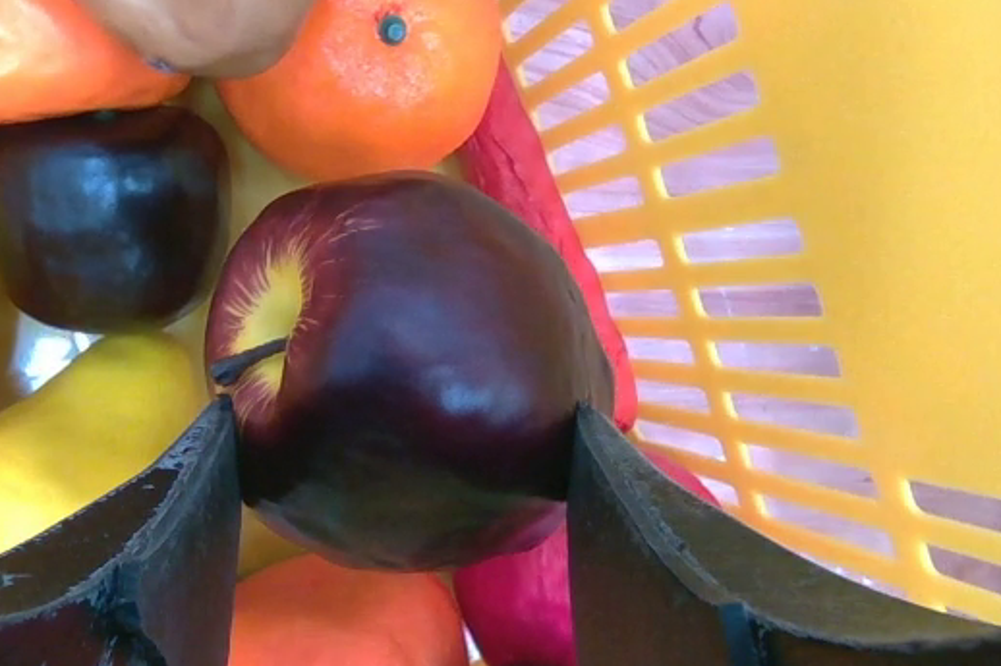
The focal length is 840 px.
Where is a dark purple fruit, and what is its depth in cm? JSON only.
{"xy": [101, 186], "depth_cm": 18.6}
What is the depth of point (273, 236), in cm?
14.3
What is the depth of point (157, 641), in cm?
8.3
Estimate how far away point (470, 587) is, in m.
0.221
